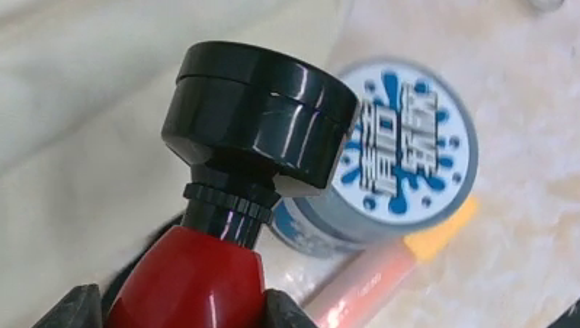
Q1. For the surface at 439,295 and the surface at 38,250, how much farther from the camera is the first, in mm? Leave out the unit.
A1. 117

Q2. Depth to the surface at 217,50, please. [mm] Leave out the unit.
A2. 132

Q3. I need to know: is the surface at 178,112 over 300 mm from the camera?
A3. no

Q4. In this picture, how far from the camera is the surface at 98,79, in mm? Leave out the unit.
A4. 179

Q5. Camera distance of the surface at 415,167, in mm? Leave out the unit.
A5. 233

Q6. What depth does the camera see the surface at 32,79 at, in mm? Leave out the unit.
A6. 164

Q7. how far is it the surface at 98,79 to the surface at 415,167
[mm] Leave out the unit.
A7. 116

